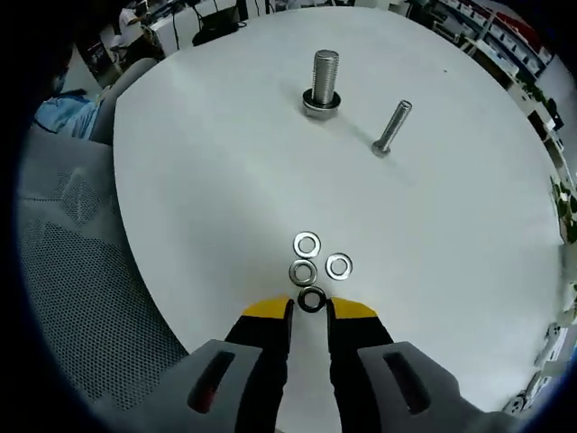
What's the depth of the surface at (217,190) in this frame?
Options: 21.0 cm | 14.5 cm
14.5 cm

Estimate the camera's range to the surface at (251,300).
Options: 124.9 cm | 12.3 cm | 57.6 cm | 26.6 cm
12.3 cm

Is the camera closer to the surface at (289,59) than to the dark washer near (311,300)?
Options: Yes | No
No

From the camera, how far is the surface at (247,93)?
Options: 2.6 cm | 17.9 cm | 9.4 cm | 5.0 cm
17.9 cm

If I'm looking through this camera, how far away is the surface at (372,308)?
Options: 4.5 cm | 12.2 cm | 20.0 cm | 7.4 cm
12.2 cm

